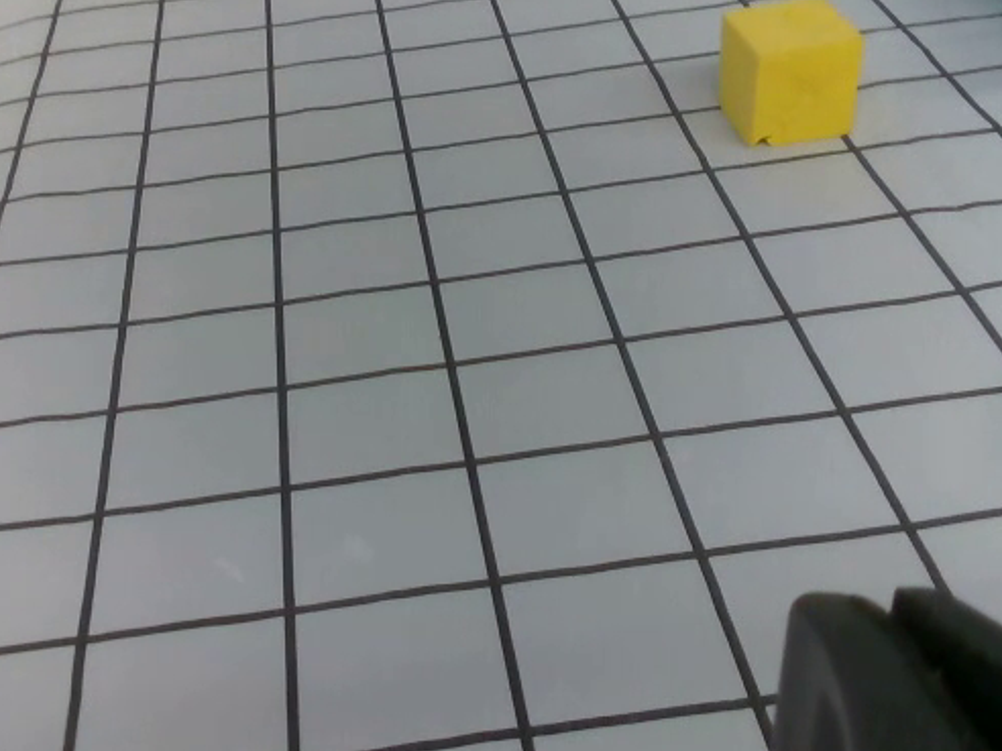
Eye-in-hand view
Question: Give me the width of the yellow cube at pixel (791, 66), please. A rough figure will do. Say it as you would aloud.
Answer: forty-nine millimetres

